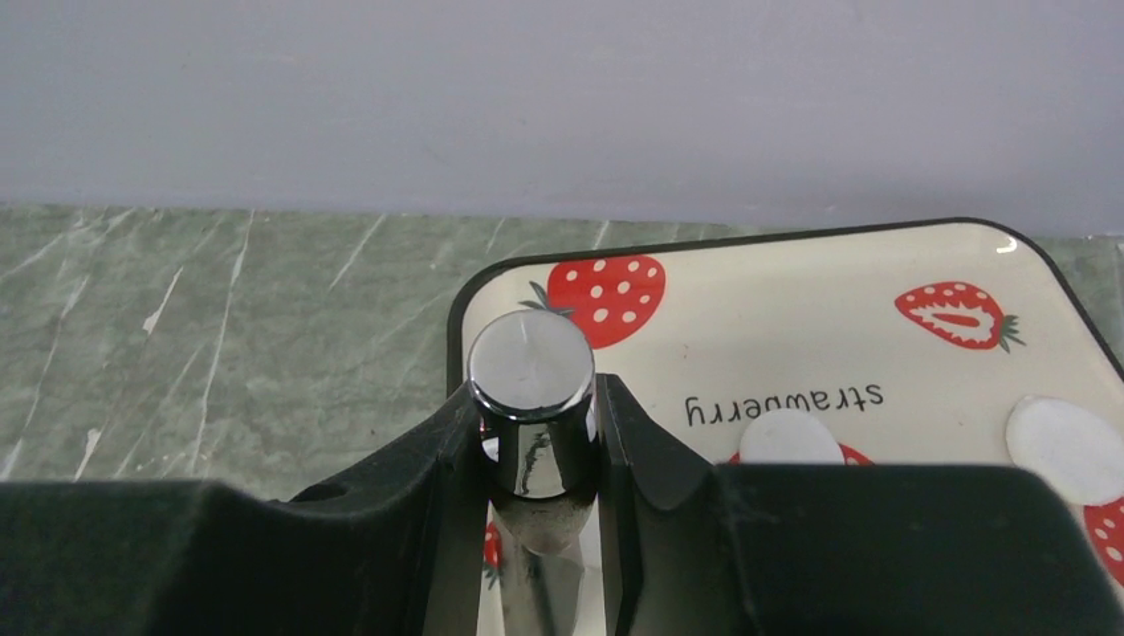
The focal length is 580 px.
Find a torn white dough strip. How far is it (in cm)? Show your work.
Pixel: (786, 437)
Edges: (743, 435), (833, 437)
Size in the image = √((833 − 743)² + (437 − 435)²) = 90 px
Physical size ≈ 4.7 cm
Depth = focal length × physical size ÷ size in the image = 580 × 4.7 ÷ 90 = 30.3 cm
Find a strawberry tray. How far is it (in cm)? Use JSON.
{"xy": [903, 330], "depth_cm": 32.7}
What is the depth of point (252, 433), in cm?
31.0
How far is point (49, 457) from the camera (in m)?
0.30
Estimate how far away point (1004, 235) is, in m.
0.35
